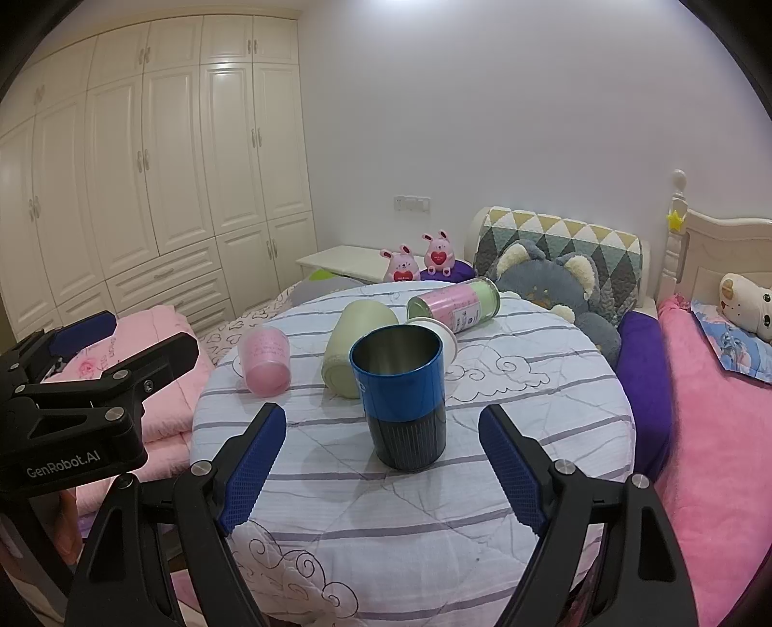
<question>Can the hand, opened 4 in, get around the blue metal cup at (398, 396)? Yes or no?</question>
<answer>Yes</answer>
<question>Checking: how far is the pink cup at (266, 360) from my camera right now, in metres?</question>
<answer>Approximately 0.307 m</answer>
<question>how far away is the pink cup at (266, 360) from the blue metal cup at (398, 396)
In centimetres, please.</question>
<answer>Approximately 18.1 cm</answer>
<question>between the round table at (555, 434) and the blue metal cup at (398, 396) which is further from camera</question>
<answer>The round table</answer>
